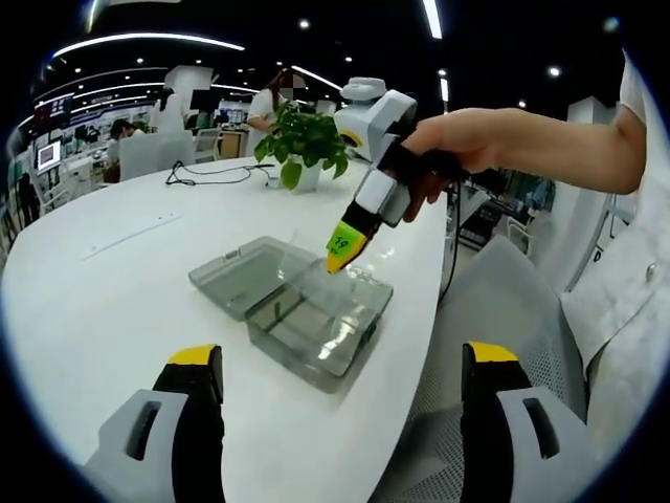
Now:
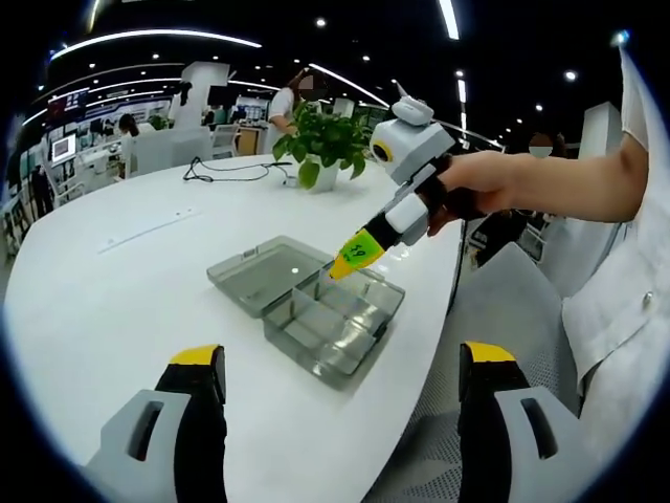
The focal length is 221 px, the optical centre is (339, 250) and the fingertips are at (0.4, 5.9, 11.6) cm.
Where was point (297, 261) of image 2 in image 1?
[281, 261]
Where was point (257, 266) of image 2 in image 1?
[239, 268]
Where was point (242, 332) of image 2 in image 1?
[226, 336]
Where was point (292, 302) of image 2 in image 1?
[277, 303]
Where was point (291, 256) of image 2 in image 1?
[275, 256]
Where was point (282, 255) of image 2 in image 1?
[265, 256]
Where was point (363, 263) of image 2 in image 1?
[348, 254]
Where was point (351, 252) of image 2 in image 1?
[335, 244]
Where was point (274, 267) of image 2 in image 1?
[258, 269]
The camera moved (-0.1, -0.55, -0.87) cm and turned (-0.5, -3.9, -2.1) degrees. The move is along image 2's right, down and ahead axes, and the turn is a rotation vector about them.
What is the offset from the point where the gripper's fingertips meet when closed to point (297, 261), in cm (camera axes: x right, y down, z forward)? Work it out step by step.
Match in image 1: (281, 261)
Lens distortion: small
Corrected for the turn = (281, 261) rotated by (0.5, 3.9, 2.1) degrees = (297, 257)
Disparity in y = 257 - 261 = -4 px, too small to triangulate
Depth by eye ≈ 34.6 cm
Right of the camera = (x - centre x) × depth / focal length = (297 - 339) × 34.6 / 221 = -6.6 cm
Down from the camera = (y - centre y) × depth / focal length = (261 - 250) × 34.6 / 221 = 1.7 cm
Offset = (right, down, depth) - fingertips = (-6.6, 1.7, 34.6) - (0.4, 5.9, 11.6) = (-7.0, -4.2, 23.0) cm
Between the fingers? no
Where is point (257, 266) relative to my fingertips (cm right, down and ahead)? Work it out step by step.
Match in image 1: (239, 268)
Lens distortion: small
Corrected for the turn = (239, 268) rotated by (0.5, 3.9, 2.1) degrees = (256, 262)
Disparity in y = 262 - 266 = -4 px, too small to triangulate
Depth by eye ≈ 31.2 cm
Right of the camera ≈ -12.3 cm
Down from the camera ≈ 2.4 cm
Offset = (right, down, depth) - fingertips = (-12.3, 2.4, 31.2) - (0.4, 5.9, 11.6) = (-12.7, -3.5, 19.6) cm
Between the fingers? no
